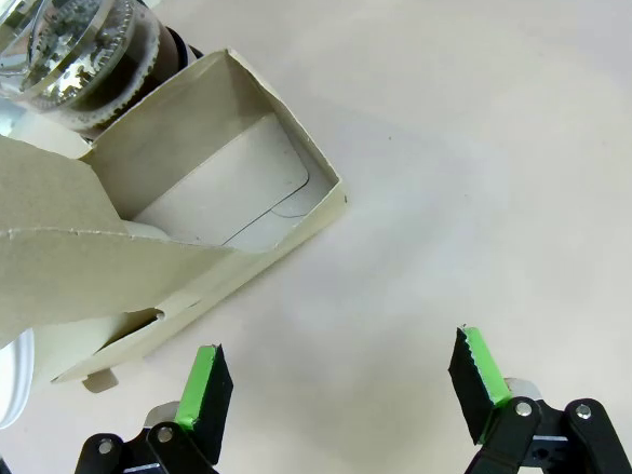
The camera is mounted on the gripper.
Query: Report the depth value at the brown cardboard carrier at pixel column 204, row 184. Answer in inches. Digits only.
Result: 10.1
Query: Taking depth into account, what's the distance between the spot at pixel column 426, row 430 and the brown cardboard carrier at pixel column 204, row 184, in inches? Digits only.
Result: 8.5
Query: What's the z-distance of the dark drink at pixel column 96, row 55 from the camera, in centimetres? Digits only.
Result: 14.9
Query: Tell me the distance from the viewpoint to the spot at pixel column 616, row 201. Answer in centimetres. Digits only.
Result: 21.4
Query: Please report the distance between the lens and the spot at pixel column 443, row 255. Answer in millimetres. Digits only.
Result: 230
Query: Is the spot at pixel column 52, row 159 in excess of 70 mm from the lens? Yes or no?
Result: yes
